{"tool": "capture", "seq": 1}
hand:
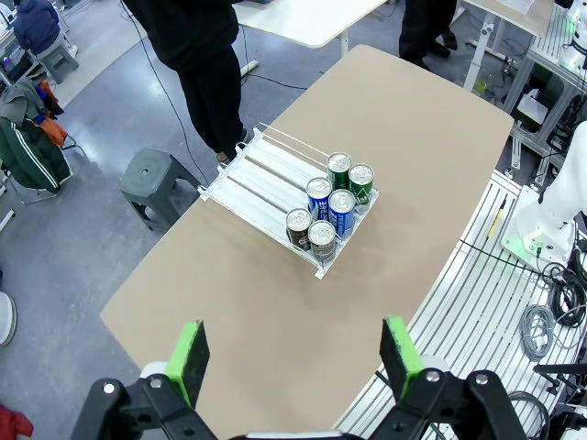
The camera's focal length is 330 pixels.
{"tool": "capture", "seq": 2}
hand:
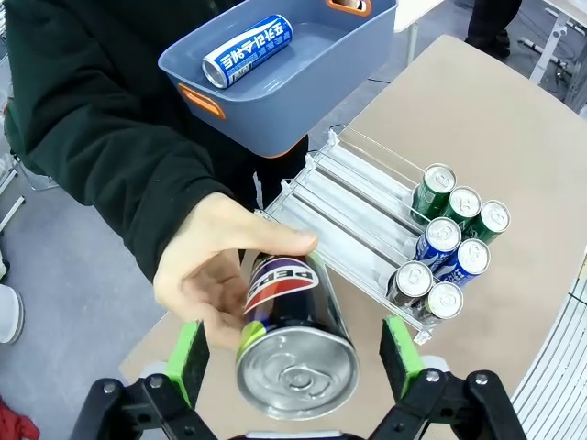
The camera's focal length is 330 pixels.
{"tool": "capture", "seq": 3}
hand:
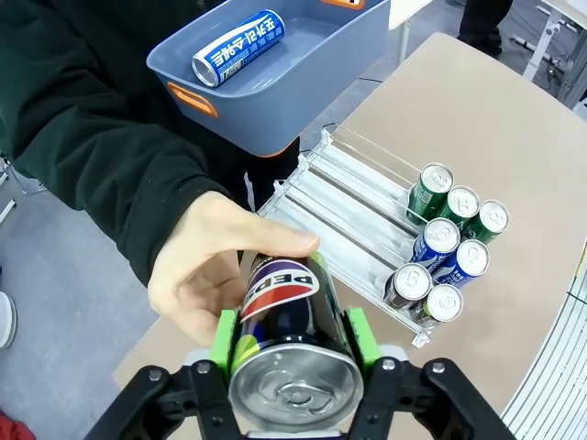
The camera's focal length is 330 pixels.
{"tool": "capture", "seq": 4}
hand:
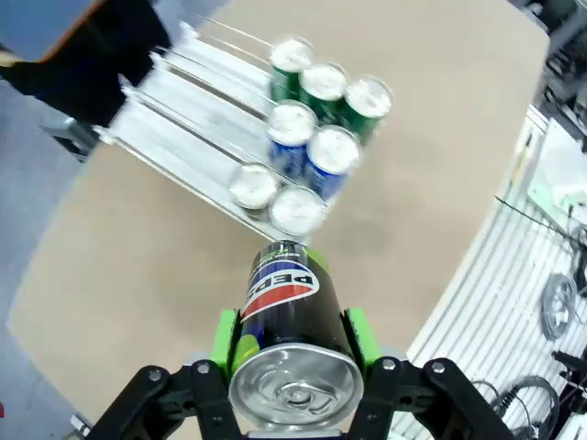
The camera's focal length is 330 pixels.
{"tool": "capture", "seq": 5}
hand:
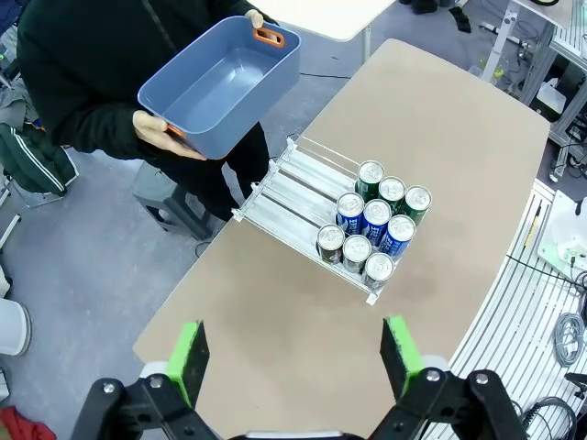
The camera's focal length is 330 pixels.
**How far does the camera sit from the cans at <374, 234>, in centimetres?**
61.3 cm

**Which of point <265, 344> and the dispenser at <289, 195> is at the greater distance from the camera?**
the dispenser at <289, 195>

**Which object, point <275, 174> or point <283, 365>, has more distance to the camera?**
point <275, 174>

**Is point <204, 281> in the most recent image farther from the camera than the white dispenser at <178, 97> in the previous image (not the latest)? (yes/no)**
yes

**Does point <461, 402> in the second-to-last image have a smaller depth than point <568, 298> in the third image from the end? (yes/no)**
yes

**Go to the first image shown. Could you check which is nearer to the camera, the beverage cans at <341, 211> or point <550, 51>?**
the beverage cans at <341, 211>

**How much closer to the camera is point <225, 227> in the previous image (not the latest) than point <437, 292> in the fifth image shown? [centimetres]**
19.7 cm

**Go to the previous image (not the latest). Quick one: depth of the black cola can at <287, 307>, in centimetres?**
12.3 cm

